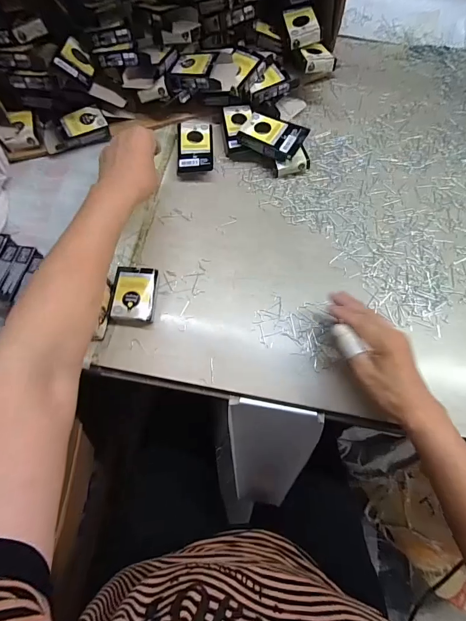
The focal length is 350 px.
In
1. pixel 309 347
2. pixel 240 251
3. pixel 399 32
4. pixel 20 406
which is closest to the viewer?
pixel 20 406

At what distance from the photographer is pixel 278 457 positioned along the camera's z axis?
476 mm

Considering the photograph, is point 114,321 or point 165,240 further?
point 165,240

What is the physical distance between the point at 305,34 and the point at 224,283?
41.7cm

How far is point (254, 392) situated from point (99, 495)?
471 mm

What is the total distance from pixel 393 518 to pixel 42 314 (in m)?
0.83

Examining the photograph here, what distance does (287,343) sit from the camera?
1.478ft

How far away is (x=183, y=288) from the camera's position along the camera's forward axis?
479mm

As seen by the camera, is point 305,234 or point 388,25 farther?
point 388,25

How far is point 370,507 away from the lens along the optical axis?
2.581 feet

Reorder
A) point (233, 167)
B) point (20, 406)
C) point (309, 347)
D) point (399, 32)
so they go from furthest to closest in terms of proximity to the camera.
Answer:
point (399, 32) > point (233, 167) > point (309, 347) > point (20, 406)

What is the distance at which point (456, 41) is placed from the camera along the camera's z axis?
679 millimetres

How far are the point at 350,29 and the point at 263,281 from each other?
0.60 m

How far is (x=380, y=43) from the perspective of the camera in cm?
67.0

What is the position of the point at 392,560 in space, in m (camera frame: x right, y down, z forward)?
(0.469, 0.736, 1.025)

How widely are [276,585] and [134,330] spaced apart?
1.023ft

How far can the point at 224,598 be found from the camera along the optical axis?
0.28 meters

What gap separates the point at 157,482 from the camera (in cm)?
71.0

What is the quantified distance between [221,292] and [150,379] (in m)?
0.15

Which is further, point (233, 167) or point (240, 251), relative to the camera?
point (233, 167)

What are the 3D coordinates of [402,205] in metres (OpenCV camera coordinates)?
(0.260, -0.160, 0.535)

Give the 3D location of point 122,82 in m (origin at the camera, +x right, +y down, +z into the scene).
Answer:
(-0.176, -0.364, 0.557)

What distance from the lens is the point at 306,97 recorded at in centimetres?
61.8
